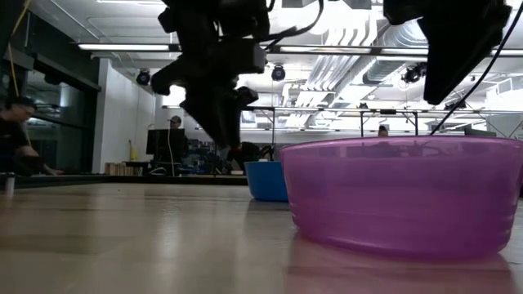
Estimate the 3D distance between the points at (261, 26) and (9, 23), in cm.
37.7
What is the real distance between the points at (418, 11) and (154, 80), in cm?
31.2
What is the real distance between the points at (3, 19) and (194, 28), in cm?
28.8
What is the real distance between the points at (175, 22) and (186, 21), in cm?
2.6
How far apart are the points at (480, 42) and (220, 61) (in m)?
0.274
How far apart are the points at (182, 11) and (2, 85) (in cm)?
29.1
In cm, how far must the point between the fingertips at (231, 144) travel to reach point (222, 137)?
2.3
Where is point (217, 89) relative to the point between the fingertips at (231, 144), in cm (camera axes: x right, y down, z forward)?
-1.3, -6.9, -3.4
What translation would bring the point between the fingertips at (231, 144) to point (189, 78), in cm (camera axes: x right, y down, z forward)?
-4.6, -8.0, -3.9
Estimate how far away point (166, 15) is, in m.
0.377
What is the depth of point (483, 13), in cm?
23.1
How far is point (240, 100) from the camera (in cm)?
38.4
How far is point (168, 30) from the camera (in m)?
0.406
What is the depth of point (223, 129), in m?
0.344
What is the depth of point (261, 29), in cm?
39.9
